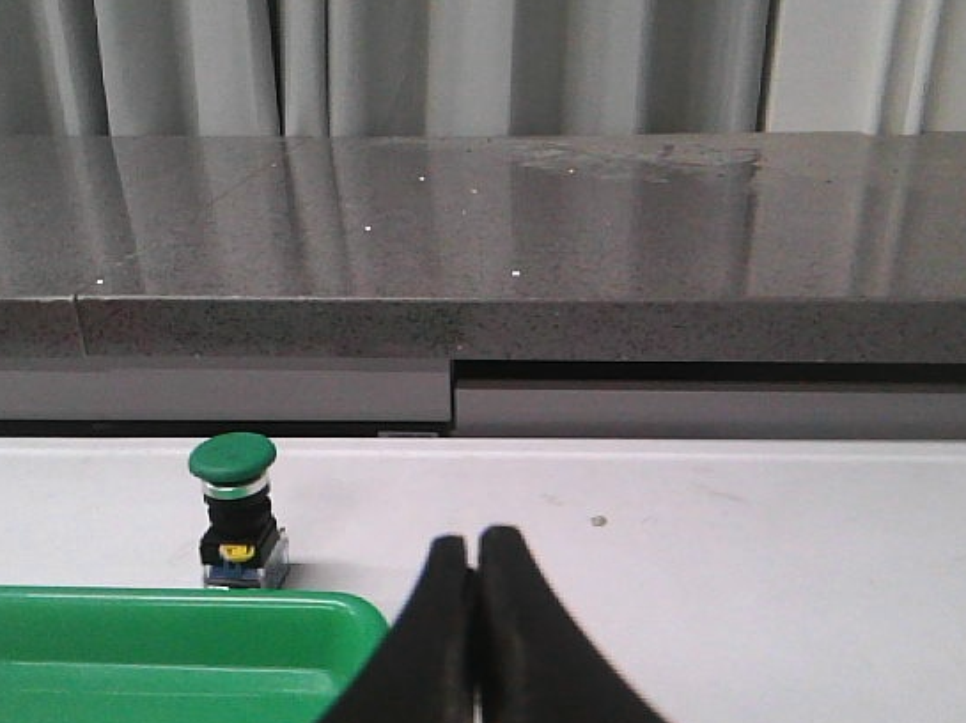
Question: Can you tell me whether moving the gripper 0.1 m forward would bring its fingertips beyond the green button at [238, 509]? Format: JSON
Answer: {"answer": false}

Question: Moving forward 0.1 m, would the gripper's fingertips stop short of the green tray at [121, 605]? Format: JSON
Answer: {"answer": true}

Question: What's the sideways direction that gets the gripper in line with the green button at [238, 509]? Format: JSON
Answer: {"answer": "left"}

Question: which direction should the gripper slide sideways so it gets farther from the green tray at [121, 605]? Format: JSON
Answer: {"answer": "right"}

